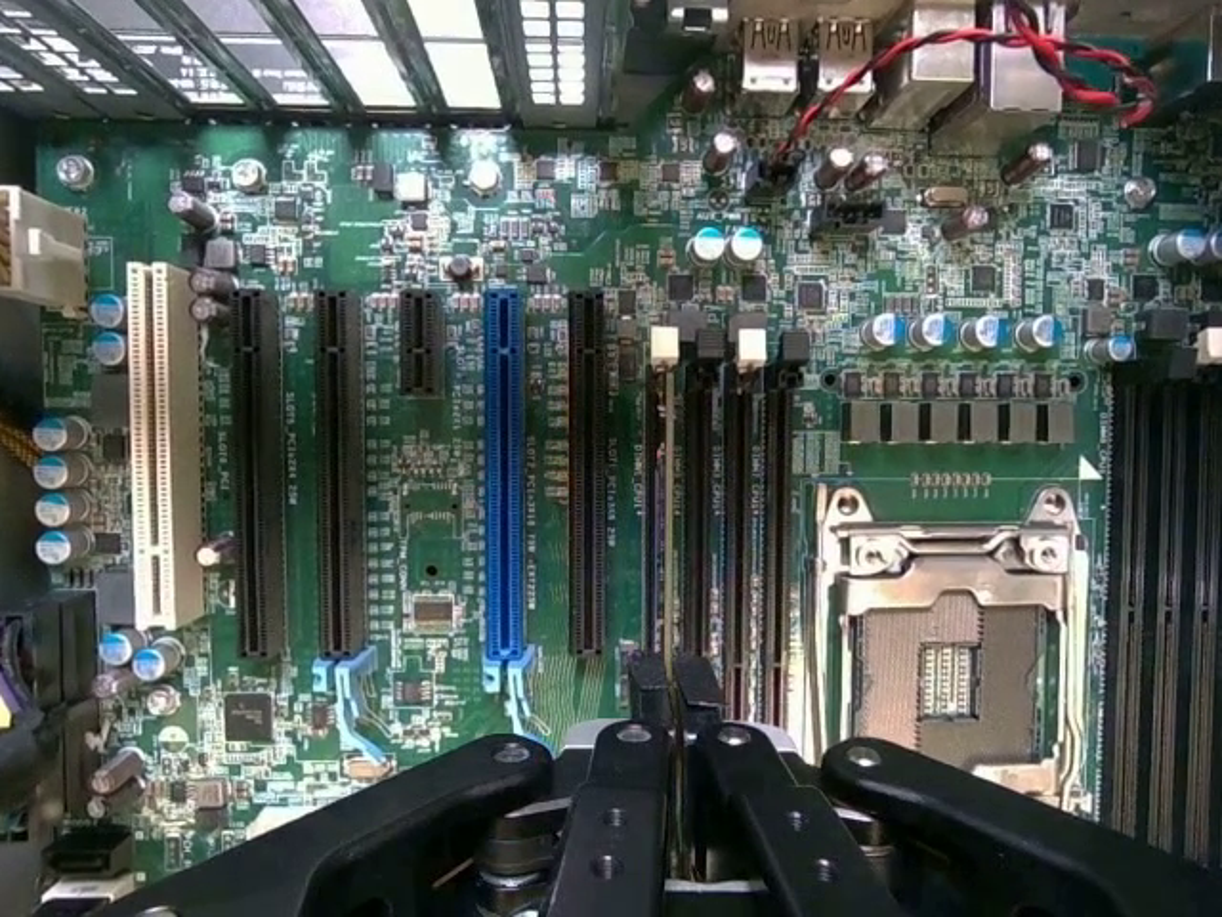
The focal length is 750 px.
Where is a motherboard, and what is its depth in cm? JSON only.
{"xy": [447, 421], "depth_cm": 19.1}
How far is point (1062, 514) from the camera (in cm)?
19.8
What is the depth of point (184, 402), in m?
0.179
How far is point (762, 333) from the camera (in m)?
0.175
